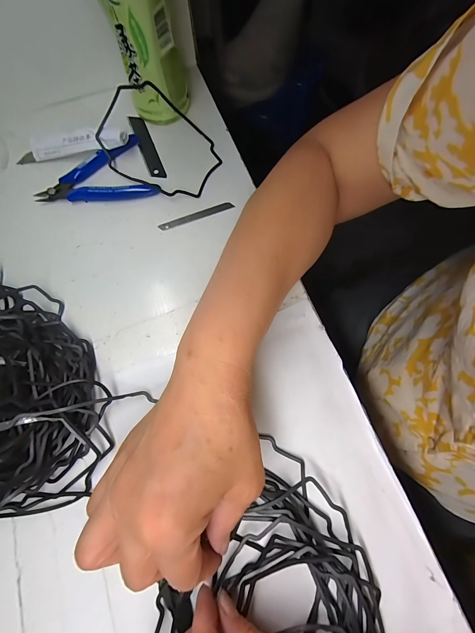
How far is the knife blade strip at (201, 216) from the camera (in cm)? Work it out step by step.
Opposite edges: (159, 229), (232, 204)
Real size ≈ 7.9 cm
Size in the image = √((232 − 159)² + (229 − 204)²) = 77 px
Focal length ≈ 270 px
Depth = focal length × real size / size in the image = 270 × 7.9 / 77 = 27.7 cm
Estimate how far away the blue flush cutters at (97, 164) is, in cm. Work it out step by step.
Opposite edges: (34, 196), (160, 189)
Real size ≈ 13.0 cm
Size in the image = √((160 − 34)² + (196 − 189)²) = 126 px
Depth = focal length × real size / size in the image = 270 × 13.0 / 126 = 27.9 cm
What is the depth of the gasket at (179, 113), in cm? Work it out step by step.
Opposite edges: (107, 109), (210, 176)
Real size ≈ 12.6 cm
Size in the image = √((210 − 107)² + (176 − 109)²) = 123 px
Depth = focal length × real size / size in the image = 270 × 12.6 / 123 = 27.7 cm
